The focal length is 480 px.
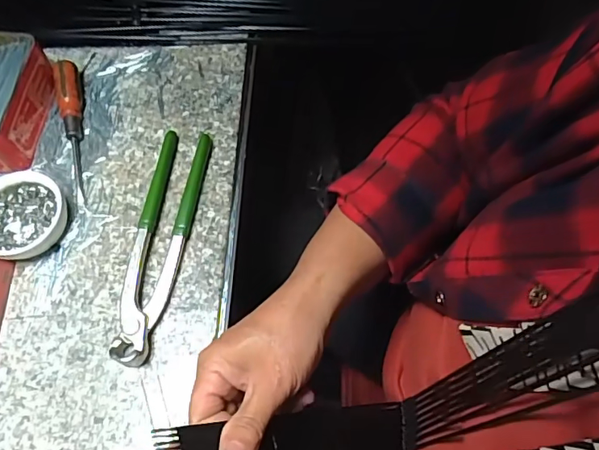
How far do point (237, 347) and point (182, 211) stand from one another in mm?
139

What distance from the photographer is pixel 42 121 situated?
0.449 metres

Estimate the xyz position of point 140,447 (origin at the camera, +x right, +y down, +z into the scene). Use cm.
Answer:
(-10.7, 15.0, 32.2)

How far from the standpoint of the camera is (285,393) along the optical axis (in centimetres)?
28.8

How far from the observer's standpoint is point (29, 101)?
42.9 cm

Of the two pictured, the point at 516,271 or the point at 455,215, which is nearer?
the point at 516,271

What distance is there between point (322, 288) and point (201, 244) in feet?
0.401

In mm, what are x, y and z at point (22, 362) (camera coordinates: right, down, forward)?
(-204, 101, 351)

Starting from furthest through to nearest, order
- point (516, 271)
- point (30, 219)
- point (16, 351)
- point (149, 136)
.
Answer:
point (149, 136)
point (30, 219)
point (16, 351)
point (516, 271)

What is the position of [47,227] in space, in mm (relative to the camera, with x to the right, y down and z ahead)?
(-204, 2, 387)

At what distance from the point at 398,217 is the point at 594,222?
0.144 metres

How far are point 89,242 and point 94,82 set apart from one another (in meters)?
0.174

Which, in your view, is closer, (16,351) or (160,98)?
(16,351)

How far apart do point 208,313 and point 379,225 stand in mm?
143

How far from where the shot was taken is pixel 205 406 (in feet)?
0.962

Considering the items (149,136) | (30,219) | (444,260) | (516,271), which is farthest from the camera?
(149,136)

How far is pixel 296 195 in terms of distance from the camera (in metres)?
0.932

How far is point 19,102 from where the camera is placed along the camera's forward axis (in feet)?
1.364

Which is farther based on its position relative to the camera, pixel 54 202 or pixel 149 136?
pixel 149 136

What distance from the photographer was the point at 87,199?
41.2 centimetres

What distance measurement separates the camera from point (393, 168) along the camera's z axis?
363mm

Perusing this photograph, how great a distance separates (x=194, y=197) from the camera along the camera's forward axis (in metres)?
0.397

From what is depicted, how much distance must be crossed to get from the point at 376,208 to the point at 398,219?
0.062 feet
